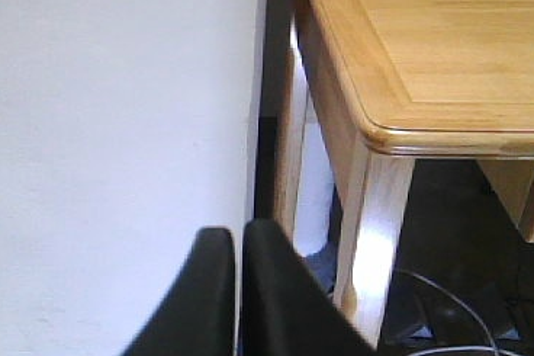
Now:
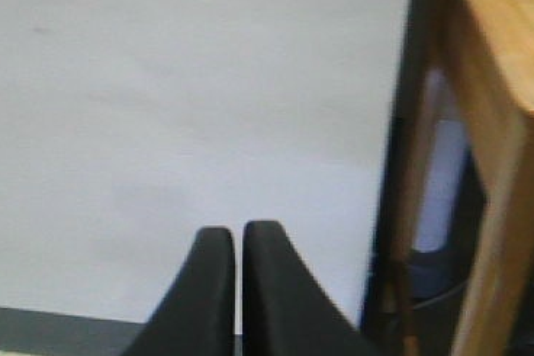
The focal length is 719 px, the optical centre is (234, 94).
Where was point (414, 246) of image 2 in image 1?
[295, 249]
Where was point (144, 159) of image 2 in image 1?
out of view
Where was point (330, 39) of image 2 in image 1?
[180, 54]
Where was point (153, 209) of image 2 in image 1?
[6, 247]
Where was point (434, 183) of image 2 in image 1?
[309, 186]
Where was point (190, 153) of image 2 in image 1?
[42, 184]
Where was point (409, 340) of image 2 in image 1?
hidden
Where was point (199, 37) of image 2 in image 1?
[37, 59]
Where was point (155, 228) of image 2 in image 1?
[12, 267]
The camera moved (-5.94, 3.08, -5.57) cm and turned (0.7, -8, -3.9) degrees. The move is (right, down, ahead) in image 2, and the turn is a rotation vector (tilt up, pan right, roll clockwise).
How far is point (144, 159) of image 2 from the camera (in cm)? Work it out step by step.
Match in image 1: out of view, so can't triangulate
Estimated depth ~ 99.2 cm
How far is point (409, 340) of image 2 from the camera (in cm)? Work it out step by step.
Match in image 1: hidden, so can't triangulate
Estimated depth ~ 113.2 cm
